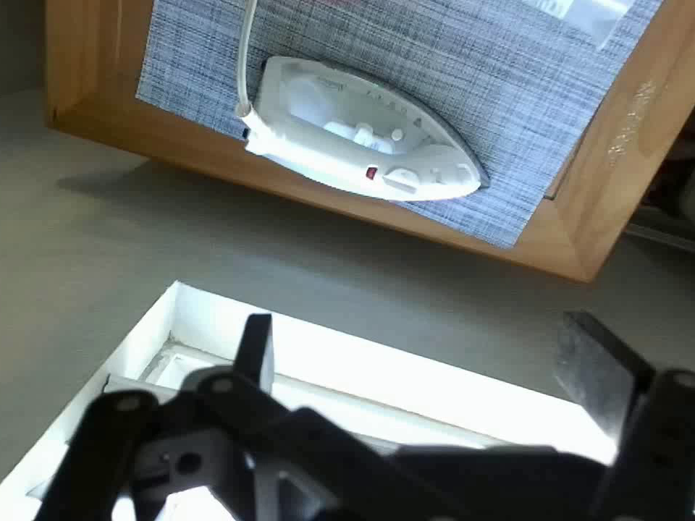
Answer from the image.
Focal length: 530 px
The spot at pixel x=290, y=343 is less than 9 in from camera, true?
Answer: no
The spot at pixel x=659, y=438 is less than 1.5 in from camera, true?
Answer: no
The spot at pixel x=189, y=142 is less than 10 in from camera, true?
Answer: no
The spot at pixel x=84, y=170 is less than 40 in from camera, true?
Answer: yes
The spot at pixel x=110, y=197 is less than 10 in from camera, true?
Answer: no
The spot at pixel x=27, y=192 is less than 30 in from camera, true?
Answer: yes
